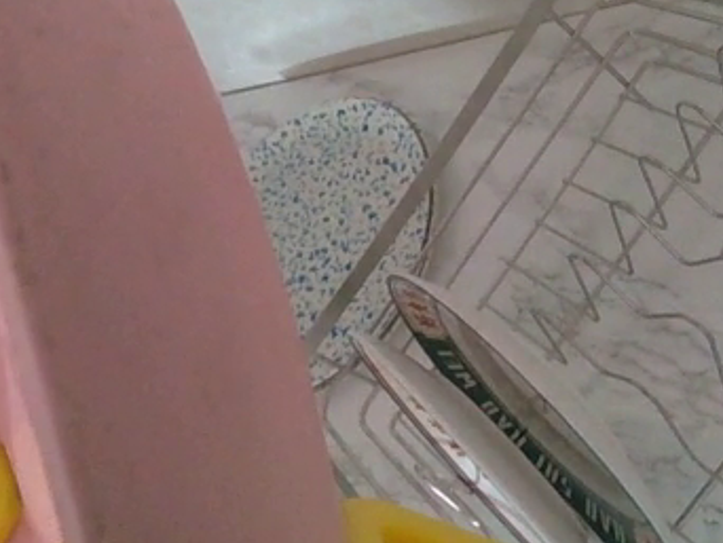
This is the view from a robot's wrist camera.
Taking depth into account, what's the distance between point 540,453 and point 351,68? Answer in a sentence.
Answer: That's roughly 49 centimeters.
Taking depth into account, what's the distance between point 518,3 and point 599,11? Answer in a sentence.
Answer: That's roughly 6 centimeters.
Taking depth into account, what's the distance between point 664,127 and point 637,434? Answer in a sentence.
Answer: That's roughly 18 centimeters.
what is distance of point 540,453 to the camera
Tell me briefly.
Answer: Looks like 32 centimeters.
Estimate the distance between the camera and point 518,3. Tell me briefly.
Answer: Estimated at 59 centimeters.
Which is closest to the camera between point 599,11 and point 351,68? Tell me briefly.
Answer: Point 599,11, by the look of it.
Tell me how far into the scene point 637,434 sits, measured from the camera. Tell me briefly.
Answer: Around 46 centimeters.
